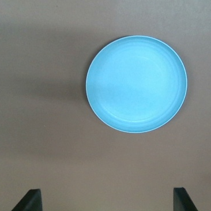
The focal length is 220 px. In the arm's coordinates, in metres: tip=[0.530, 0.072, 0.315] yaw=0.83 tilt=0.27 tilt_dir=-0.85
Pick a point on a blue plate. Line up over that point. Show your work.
Blue plate: at (136, 83)
Where the gripper would land: (120, 81)
Error right in the image ≈ 0.033 m
Error up in the image ≈ -0.004 m
Image right, in the arm's axes = (cos(yaw), sin(yaw)) = (cos(0.83), sin(0.83)) = (0.675, 0.738)
Image up, in the arm's axes = (-sin(yaw), cos(yaw)) = (-0.738, 0.675)
Move = error right × image right + error up × image up = 0.033 × (0.675, 0.738) + (-0.004) × (-0.738, 0.675) = (0.025, 0.022) m
Target = tip + move = (0.530, 0.072) + (0.025, 0.022) = (0.555, 0.094) m
Length of the move = √(0.025² + 0.022²) = 0.033 m
Lined up before the move (within 0.02 m)? 0.033 ≥ 0.02, so no
